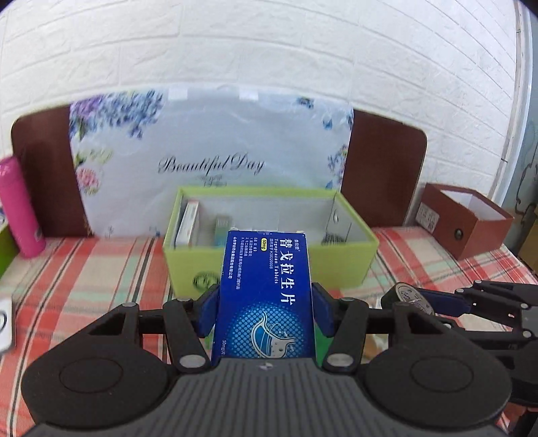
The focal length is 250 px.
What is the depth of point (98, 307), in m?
0.270
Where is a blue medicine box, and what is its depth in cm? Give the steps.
Location: (265, 296)
Edge pixels: (219, 297), (311, 292)
Apparent span = √((311 − 219)² + (297 − 292)²) = 92 px
Actual span ≈ 5.2 cm
Depth = focal length × actual span / apparent span = 250 × 5.2 / 92 = 14.1 cm
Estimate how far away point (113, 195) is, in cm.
36.7
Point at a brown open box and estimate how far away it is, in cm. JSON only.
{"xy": [467, 221], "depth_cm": 40.1}
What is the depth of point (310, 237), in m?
0.462
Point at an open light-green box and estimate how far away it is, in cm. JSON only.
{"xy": [342, 262], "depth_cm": 32.0}
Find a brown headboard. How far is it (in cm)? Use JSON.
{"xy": [383, 167], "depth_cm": 45.5}
